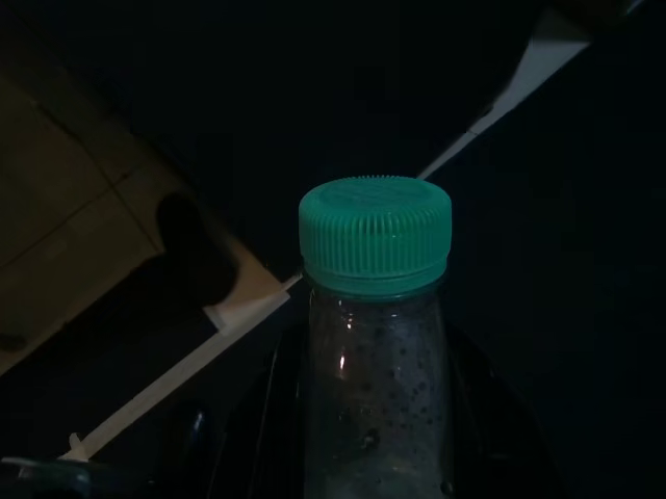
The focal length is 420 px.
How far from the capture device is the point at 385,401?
0.077 metres

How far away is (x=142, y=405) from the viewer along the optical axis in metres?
0.655

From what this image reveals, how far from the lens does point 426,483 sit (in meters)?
0.079

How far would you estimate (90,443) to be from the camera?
2.133ft

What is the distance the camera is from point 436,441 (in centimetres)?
7.9

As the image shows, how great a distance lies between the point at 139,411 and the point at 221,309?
0.196m

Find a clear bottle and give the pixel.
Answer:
[376,395]

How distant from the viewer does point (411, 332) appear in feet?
0.245

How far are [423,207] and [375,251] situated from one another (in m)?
0.011

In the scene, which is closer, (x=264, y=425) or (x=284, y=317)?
(x=264, y=425)

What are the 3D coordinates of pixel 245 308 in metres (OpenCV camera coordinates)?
(-0.141, 0.104, 0.682)

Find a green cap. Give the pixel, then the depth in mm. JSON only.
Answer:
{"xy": [376, 234], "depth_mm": 68}

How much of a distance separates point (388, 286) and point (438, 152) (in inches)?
27.68

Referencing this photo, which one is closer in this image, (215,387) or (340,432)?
(340,432)

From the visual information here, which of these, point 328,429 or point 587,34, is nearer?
point 328,429

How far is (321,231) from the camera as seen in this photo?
0.071 metres

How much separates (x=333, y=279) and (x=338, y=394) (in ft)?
0.075

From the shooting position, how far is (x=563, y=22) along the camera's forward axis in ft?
2.667

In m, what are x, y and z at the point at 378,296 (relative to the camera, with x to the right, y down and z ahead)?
(0.008, 0.009, 0.071)
